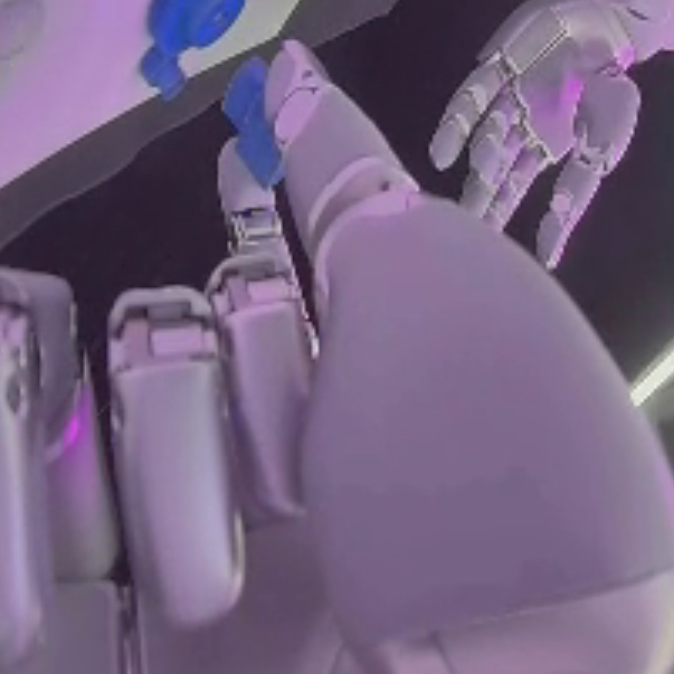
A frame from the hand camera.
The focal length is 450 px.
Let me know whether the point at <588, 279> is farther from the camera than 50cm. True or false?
true

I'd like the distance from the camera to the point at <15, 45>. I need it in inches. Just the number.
4.9

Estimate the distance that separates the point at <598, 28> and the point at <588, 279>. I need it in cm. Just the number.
102.2

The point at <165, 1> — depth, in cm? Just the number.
17.1

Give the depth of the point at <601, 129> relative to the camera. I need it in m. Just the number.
0.205

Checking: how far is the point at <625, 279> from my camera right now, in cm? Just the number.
107.2

